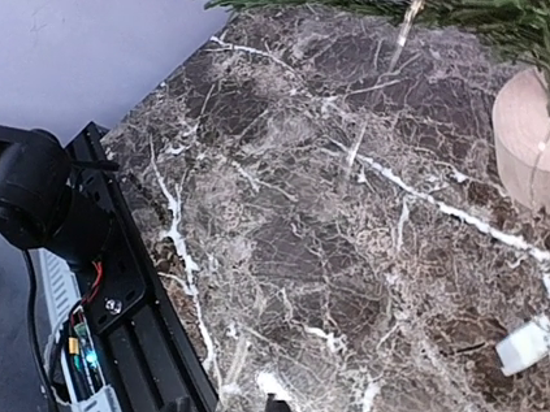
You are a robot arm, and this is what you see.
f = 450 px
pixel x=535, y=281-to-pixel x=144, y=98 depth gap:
13.7in
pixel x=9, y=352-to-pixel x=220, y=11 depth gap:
6.3in
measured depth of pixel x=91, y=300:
14.6in
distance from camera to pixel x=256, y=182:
14.3in
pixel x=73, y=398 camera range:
13.1in
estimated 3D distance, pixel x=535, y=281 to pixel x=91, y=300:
13.8in
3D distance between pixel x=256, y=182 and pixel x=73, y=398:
9.6in
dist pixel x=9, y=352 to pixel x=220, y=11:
19.6in
